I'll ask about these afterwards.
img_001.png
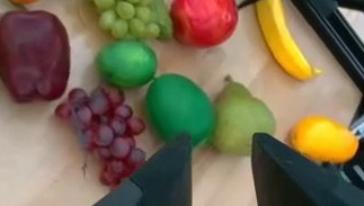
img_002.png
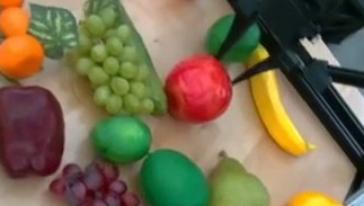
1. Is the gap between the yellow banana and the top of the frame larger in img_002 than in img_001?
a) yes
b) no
a
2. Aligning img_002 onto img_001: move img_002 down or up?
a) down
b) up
b
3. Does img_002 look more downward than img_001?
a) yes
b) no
b
